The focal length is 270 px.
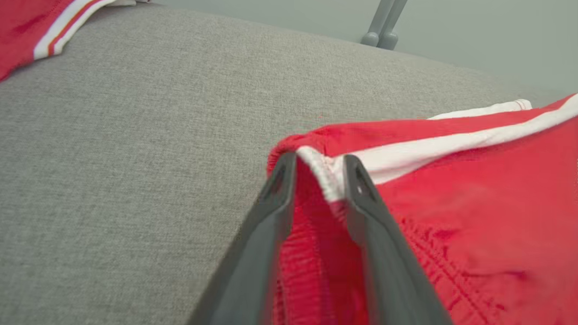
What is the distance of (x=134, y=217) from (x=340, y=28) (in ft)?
1.872

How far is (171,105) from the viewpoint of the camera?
0.587 ft

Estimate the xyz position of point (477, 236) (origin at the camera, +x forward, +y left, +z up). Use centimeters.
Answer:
(13.5, -10.1, -4.0)

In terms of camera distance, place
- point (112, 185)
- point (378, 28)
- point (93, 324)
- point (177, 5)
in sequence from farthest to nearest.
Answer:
point (378, 28), point (177, 5), point (112, 185), point (93, 324)

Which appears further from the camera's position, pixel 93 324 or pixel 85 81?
pixel 85 81

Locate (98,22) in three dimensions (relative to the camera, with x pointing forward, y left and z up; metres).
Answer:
(0.224, 0.159, 0.117)

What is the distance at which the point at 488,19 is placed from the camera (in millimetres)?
560

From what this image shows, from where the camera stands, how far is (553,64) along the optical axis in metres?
0.661

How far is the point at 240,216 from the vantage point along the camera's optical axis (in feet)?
0.469

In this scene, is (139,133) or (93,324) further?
(139,133)

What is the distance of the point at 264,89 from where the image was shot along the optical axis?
0.203 metres

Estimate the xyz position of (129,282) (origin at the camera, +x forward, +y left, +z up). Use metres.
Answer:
(0.120, 0.068, -0.051)

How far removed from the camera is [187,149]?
0.161m

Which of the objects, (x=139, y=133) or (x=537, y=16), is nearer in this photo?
(x=139, y=133)

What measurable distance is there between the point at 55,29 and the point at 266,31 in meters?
0.172

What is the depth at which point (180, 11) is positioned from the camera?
272 mm

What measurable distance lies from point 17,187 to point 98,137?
4.2cm

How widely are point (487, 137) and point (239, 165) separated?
6.41 inches

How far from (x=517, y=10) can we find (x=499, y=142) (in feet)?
2.070

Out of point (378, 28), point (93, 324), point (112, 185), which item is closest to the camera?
point (93, 324)

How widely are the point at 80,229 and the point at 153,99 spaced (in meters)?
0.088

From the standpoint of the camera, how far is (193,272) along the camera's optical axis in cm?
12.6

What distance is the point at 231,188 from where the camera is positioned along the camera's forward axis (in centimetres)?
15.1
